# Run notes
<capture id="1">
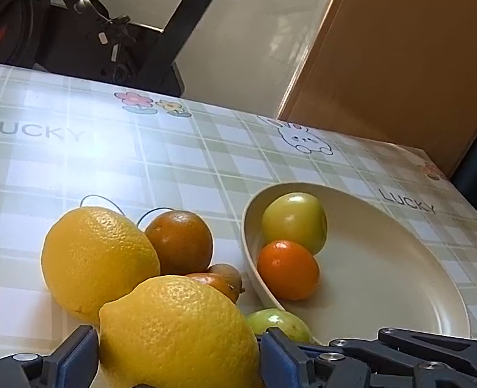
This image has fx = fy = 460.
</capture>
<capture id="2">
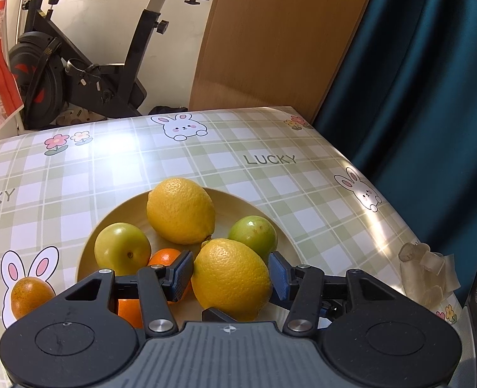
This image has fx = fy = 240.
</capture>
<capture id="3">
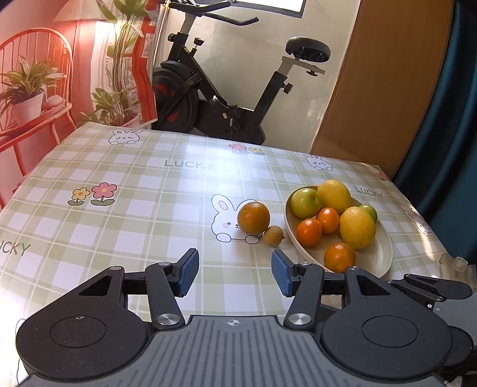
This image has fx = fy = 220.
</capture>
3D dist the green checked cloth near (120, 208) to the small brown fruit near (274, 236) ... 0.21 m
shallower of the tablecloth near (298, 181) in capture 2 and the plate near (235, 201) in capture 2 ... The plate
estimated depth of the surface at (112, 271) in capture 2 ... 0.09 m
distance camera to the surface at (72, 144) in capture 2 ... 0.27 m
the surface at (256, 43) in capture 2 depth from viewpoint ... 0.43 m
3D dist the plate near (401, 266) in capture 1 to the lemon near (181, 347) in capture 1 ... 0.28 m
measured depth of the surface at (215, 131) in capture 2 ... 0.36 m
